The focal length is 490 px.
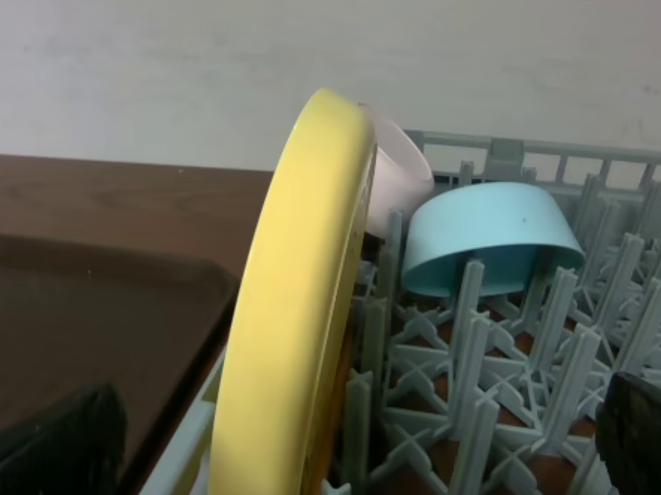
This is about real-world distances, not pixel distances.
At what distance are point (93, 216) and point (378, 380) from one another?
0.385 meters

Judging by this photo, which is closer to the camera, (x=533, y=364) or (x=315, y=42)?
(x=533, y=364)

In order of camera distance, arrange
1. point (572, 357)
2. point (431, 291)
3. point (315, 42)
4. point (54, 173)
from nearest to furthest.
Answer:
point (572, 357) → point (431, 291) → point (315, 42) → point (54, 173)

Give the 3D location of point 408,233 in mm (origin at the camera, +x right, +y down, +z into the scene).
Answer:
(54, -10, 332)

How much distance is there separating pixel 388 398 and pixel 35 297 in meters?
0.298

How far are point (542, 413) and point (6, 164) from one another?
2.251 ft

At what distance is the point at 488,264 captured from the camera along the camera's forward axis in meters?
0.346

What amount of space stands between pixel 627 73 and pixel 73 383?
0.601 meters

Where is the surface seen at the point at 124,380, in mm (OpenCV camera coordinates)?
(-135, 88, 324)

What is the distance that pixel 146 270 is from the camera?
42.9 cm

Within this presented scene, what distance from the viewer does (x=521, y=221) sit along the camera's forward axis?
274 mm

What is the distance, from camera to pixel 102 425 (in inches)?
3.48

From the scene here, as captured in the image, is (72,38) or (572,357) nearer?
(572,357)

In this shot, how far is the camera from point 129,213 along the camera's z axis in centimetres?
52.6

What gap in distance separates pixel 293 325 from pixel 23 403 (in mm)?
267

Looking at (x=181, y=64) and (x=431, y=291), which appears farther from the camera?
(x=181, y=64)

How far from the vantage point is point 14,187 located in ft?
1.916

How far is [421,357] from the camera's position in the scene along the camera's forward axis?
32.4cm

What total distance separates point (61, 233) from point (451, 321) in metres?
0.386

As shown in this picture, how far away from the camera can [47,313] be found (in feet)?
1.258

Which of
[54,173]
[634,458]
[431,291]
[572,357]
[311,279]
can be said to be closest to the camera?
[634,458]

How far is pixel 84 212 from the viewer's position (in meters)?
0.529

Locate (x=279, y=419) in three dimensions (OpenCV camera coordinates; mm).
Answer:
(-13, 45, 129)
